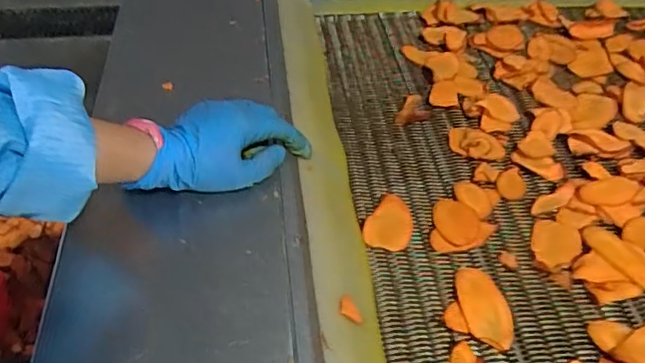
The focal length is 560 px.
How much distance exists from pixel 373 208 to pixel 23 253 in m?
0.997

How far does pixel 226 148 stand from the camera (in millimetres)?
506

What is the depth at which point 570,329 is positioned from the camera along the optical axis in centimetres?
47.4

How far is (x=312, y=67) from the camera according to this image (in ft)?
2.421

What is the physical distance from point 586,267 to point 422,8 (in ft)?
1.524

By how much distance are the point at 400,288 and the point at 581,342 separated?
6.12 inches

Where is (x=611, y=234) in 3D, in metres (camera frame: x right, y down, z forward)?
(0.277, 0.051, 0.534)

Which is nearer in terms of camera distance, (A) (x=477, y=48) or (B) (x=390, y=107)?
(B) (x=390, y=107)

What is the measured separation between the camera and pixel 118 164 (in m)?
0.458

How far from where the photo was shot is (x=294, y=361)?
0.399 m

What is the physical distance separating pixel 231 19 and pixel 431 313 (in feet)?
1.544

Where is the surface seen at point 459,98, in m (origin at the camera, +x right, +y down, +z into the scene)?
(0.168, -0.102, 0.684)

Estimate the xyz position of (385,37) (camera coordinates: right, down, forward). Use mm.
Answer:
(92, -210, 812)

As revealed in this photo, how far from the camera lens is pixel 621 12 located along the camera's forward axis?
82.3 centimetres

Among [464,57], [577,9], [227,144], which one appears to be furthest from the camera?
[577,9]

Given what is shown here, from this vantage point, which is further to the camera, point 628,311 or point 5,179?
point 628,311

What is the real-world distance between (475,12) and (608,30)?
0.186 metres

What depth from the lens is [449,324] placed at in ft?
1.562

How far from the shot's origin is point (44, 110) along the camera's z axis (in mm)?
393

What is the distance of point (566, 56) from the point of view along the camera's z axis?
740mm

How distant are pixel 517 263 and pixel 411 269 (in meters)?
0.098

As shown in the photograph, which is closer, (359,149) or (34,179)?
(34,179)

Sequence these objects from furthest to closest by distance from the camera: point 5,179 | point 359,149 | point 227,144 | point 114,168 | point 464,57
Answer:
1. point 464,57
2. point 359,149
3. point 227,144
4. point 114,168
5. point 5,179
